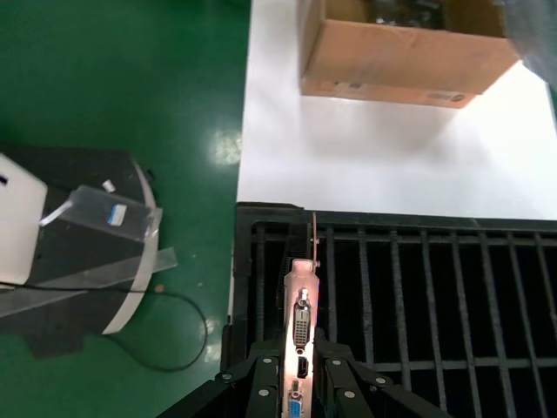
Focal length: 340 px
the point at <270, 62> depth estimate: 24.0 inches
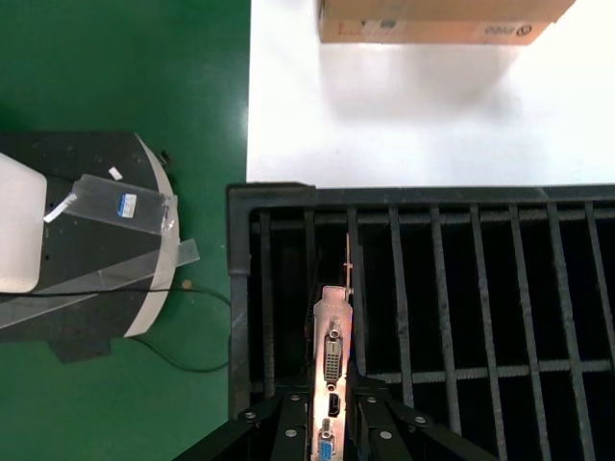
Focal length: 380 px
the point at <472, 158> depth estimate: 19.8 inches
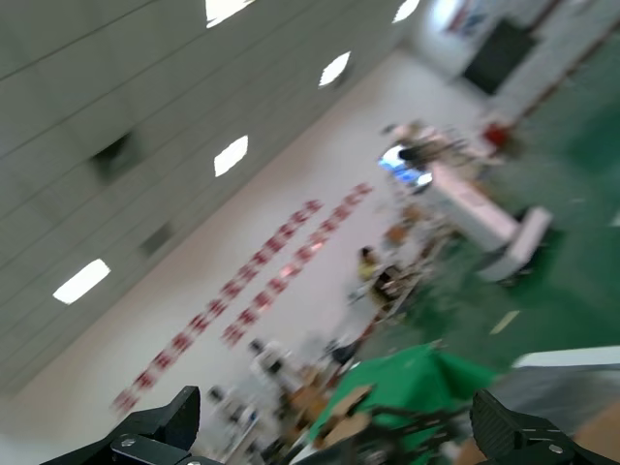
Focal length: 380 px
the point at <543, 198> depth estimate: 151.0 inches
